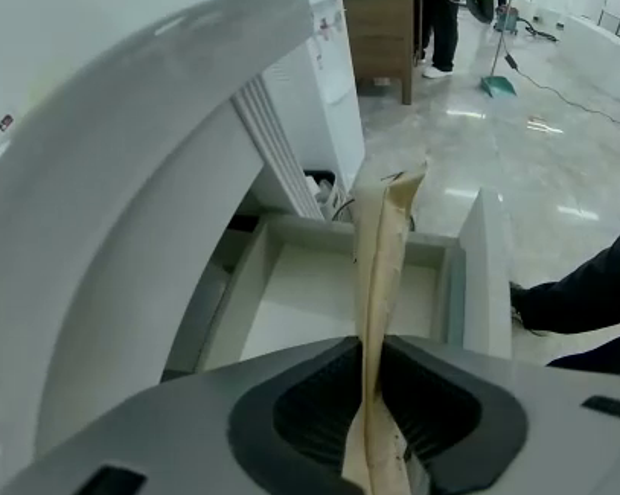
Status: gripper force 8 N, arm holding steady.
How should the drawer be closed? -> Push its front panel gently inward
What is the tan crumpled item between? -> The two black gripper jaws
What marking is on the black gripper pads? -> Ridged lines
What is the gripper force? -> 8 N
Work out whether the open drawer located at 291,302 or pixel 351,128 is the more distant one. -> Pixel 351,128
